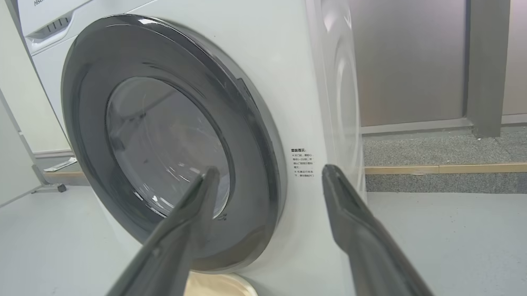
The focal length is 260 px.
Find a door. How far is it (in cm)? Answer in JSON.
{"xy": [251, 168], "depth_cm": 38.4}
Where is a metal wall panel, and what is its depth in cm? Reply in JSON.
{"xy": [409, 26], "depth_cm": 103.1}
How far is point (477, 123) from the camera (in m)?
1.034
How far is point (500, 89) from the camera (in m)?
0.963
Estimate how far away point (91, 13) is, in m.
0.469
